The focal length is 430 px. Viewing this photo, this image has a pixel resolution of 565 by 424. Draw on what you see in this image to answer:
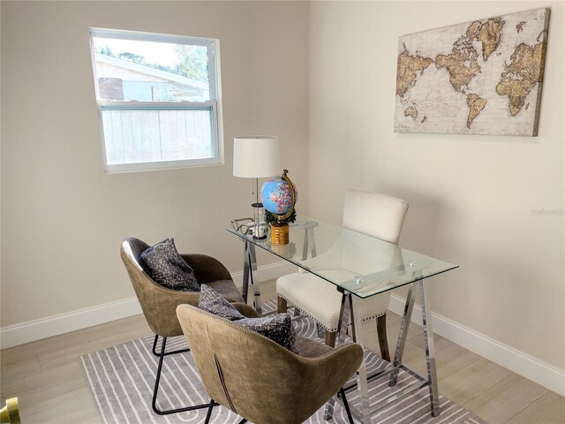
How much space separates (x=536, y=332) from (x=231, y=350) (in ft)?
6.31

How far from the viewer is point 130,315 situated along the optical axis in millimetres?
3305

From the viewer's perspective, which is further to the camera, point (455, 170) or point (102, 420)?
point (455, 170)

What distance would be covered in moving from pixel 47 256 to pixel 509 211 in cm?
296

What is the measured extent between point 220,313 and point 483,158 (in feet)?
6.06

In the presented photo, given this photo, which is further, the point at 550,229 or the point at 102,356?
the point at 102,356

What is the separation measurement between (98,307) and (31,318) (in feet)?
1.41

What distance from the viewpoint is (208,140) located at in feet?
11.5

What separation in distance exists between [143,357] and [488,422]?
2.02 metres

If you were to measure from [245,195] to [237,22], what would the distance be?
4.51ft

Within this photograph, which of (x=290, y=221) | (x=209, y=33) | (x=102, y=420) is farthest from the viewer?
(x=209, y=33)

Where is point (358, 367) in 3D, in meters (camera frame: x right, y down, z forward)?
(0.32, 0.64, 1.77)

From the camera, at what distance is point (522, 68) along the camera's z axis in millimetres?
2252

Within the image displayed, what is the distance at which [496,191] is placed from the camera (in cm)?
251

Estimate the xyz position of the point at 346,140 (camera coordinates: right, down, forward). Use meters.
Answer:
(0.52, -0.58, 3.51)

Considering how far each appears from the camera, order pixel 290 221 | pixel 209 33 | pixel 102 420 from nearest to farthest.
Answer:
pixel 102 420, pixel 290 221, pixel 209 33

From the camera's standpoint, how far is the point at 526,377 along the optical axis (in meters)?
2.49

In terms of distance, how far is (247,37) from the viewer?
134 inches

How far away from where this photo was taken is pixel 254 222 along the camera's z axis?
2.87 metres

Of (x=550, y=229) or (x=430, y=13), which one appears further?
(x=430, y=13)

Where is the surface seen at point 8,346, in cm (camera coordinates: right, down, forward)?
(-184, 90, 288)

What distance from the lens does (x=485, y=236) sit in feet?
8.57

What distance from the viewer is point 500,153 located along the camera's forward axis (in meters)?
2.46
